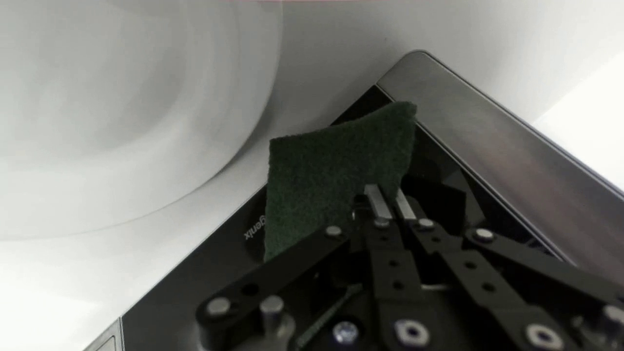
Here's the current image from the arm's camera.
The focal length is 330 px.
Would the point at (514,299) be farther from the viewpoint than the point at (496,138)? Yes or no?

no

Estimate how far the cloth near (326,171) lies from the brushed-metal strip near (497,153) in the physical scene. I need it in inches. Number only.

3.8

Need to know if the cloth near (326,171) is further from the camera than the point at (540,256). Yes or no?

yes

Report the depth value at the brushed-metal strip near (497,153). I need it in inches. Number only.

7.3

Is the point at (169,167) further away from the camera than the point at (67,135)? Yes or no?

yes

